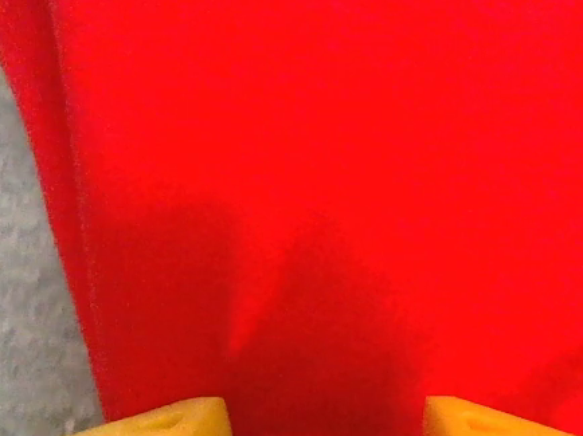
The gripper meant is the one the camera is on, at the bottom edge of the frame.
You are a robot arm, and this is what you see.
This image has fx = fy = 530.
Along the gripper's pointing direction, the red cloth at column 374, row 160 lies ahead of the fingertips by 2.5 centimetres.
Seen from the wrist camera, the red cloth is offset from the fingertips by 1.0 centimetres to the right.
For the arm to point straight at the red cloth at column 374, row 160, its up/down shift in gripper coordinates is 4.1 centimetres up.
